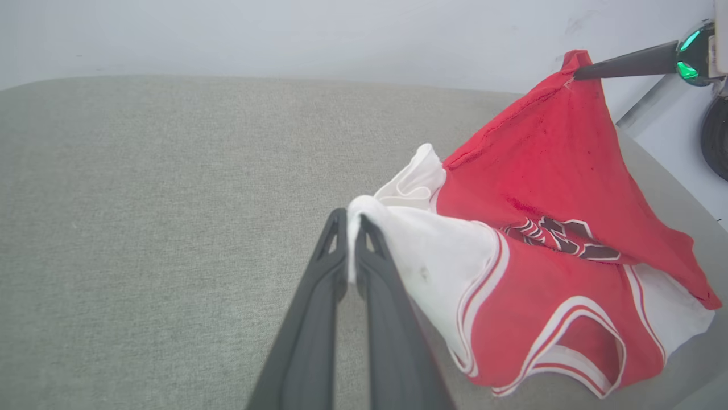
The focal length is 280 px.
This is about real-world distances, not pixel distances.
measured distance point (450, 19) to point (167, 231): 65 centimetres
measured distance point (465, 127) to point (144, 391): 45 centimetres
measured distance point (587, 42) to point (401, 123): 70 centimetres
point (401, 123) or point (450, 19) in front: Point (401, 123)
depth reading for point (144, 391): 17 centimetres
